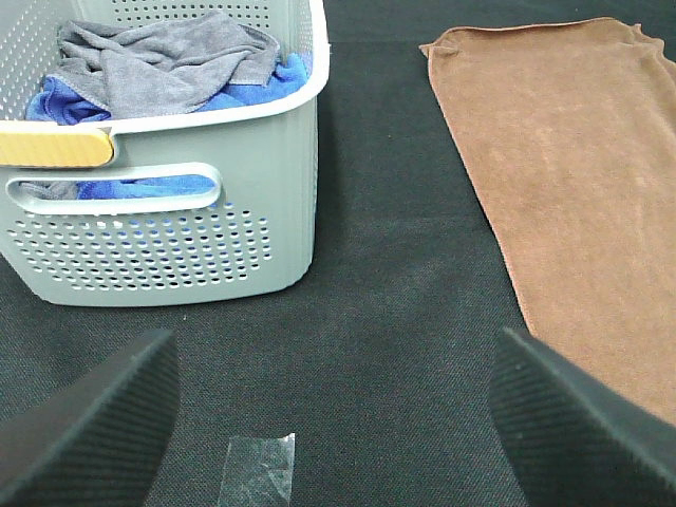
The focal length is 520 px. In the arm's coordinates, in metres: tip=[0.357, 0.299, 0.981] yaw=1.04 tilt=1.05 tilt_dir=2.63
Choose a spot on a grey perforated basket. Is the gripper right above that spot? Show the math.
Grey perforated basket: pixel (182, 250)
Spot straight below the gripper: below the image
Gap right in the image ≈ -0.109 m
Gap up in the image ≈ 0.169 m
Image right, in the arm's axes = (cos(yaw), sin(yaw)) = (cos(1.04), sin(1.04)) = (0.506, 0.862)
Image up, in the arm's axes = (-sin(yaw), cos(yaw)) = (-0.862, 0.506)
Move = gap right * image right + gap up * image up = -0.109 * (0.506, 0.862) + 0.169 * (-0.862, 0.506) = (-0.201, -0.008) m
Goal = tip + move = (0.357, 0.299) + (-0.201, -0.008) = (0.156, 0.291) m
Length of the move = sqrt((-0.201)^2 + (-0.008)^2) = 0.201 m
Lined up (within 0.02 m)? 0.201 >= 0.02, so no
